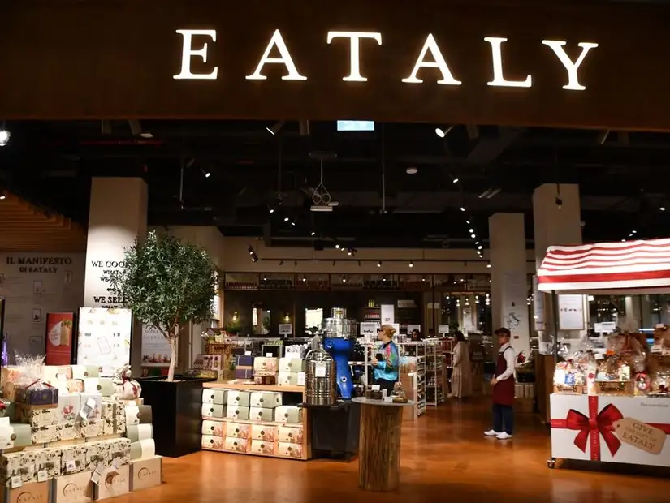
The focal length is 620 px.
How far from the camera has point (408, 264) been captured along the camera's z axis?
17766 mm

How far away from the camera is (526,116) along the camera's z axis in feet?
9.75

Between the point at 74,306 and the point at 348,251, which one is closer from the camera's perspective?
the point at 74,306

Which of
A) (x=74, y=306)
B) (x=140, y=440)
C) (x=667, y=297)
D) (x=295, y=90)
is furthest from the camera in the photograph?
(x=667, y=297)

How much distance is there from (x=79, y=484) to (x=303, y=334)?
12.8m

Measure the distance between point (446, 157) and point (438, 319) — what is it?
966 cm

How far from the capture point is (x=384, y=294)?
18.0 m

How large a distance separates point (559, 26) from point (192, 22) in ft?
5.95

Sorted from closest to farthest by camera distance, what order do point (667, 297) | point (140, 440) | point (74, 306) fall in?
1. point (140, 440)
2. point (74, 306)
3. point (667, 297)

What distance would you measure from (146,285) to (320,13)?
5148mm

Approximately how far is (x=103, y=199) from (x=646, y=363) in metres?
7.61

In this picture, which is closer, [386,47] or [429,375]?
[386,47]

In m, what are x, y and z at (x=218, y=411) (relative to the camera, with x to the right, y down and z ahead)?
(-1.43, 1.97, 7.57)

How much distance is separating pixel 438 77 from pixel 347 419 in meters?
4.95

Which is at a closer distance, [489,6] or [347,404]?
[489,6]

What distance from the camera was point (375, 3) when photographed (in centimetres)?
303

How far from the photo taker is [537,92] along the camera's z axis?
2975 millimetres

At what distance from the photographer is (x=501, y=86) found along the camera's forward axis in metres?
2.96

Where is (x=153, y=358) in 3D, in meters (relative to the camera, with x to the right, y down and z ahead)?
(-3.36, 1.98, 11.40)

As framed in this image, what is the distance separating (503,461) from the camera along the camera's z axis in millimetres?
7004

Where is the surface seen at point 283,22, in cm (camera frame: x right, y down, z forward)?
(-25, -111, 298)

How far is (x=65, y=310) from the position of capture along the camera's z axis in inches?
498

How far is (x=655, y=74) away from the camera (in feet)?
10.0
